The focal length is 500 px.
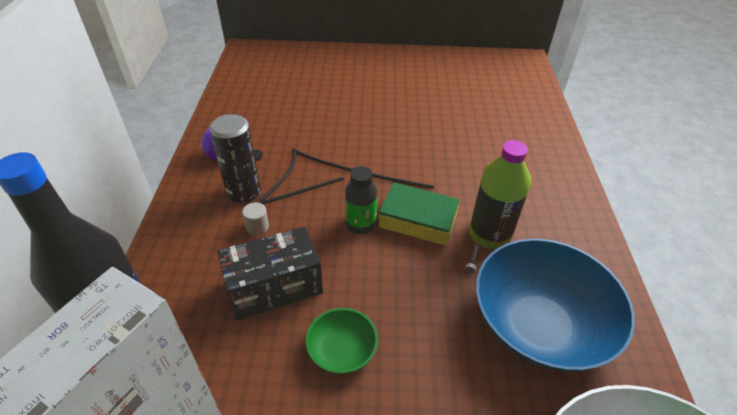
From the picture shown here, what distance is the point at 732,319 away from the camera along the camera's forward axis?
1.543 metres

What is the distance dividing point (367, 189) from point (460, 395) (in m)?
0.283

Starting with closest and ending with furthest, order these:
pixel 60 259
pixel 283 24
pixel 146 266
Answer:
pixel 60 259, pixel 146 266, pixel 283 24

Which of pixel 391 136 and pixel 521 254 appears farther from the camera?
pixel 391 136

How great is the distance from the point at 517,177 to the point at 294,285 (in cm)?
31.1

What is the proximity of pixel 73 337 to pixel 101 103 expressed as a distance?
1.086 meters

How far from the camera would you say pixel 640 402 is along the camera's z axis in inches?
20.82

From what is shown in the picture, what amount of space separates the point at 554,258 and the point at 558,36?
113.3cm

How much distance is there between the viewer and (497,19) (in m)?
1.076

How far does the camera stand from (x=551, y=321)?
2.059ft

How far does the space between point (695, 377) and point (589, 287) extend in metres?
1.071

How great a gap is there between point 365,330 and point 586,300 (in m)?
0.286

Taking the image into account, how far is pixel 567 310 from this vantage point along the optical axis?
0.638 m

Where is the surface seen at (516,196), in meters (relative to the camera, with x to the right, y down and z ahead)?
(0.191, -0.014, 0.639)

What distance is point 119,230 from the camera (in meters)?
1.337

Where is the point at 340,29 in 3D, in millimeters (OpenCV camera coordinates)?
(-63, -396, 1105)

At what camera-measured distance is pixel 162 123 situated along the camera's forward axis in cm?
217.8

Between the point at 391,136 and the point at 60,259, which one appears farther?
the point at 391,136

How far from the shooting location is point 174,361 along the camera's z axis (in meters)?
0.368

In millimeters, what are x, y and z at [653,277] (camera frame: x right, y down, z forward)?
(944, 233, 1647)

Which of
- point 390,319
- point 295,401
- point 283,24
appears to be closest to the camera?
point 295,401

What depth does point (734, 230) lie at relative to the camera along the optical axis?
1.804m

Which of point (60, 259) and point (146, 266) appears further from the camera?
point (146, 266)
